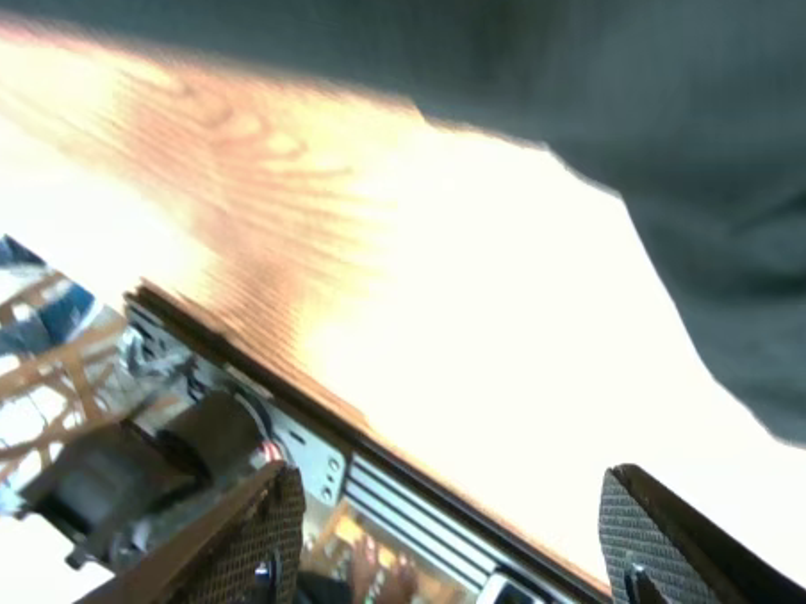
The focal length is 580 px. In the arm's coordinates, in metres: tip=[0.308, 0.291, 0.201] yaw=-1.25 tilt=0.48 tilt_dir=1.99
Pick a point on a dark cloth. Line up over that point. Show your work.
Dark cloth: pixel (785, 98)
Going straight down, the gripper lands at: (662, 179)
Error right in the image: about 0.039 m
Error up in the image: about 0.037 m
Image right, in the arm's axes = (cos(yaw), sin(yaw)) = (cos(-1.25), sin(-1.25)) = (0.315, -0.949)
Image up, in the arm's axes = (-sin(yaw), cos(yaw)) = (0.949, 0.315)
Move = error right * image right + error up * image up = 0.039 * (0.315, -0.949) + 0.037 * (0.949, 0.315) = (0.047, -0.025) m
Target = tip + move = (0.308, 0.291) + (0.047, -0.025) = (0.355, 0.266) m
Distance to move = sqrt(0.047^2 + (-0.025)^2) = 0.053 m
Lined up to begin with (within 0.02 m)? 0.053 >= 0.02, so no
